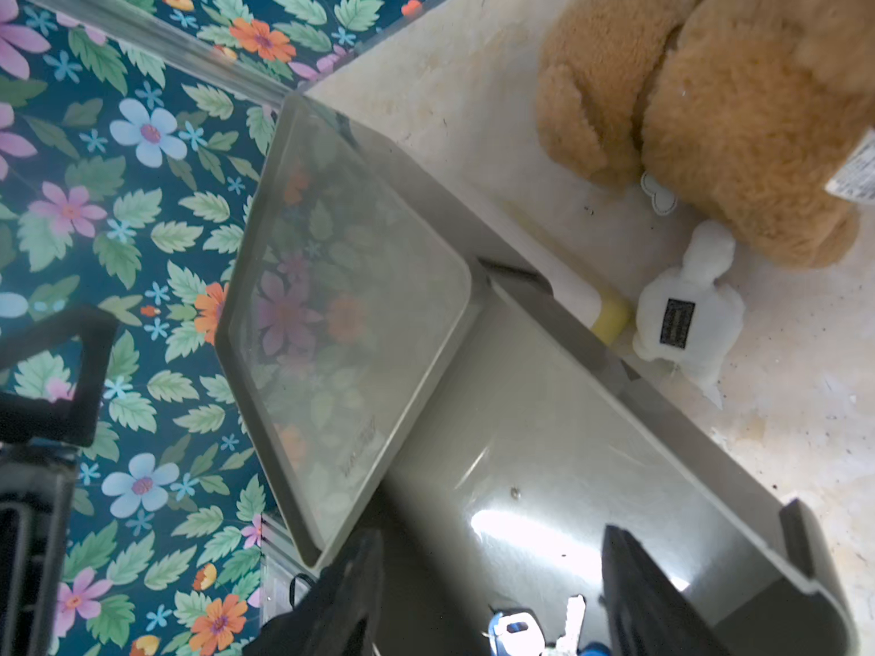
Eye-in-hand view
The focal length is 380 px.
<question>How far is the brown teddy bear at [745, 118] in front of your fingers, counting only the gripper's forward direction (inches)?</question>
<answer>5.0in.</answer>
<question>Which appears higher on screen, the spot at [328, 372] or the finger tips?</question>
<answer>The spot at [328, 372].</answer>
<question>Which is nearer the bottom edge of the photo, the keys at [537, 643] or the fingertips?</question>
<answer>The keys at [537, 643].</answer>
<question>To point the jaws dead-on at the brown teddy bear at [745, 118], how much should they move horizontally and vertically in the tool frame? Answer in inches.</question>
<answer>Right: 4.5in, then up: 3.6in.</answer>
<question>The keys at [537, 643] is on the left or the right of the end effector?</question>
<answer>Right.</answer>
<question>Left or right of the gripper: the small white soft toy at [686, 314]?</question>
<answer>Right.</answer>
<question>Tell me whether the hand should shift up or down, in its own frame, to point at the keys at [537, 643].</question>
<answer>Down.</answer>
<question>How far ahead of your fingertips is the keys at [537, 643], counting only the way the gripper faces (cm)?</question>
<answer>5.8cm.</answer>
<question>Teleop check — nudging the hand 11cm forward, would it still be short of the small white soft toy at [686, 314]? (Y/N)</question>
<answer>Y.</answer>
